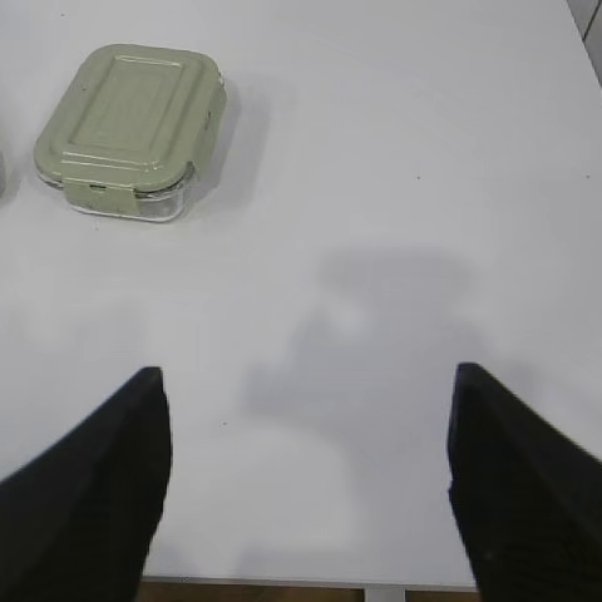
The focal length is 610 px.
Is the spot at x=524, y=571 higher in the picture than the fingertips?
no
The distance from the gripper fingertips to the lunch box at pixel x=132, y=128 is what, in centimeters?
33.2
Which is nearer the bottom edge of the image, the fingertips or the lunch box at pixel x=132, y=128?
the fingertips
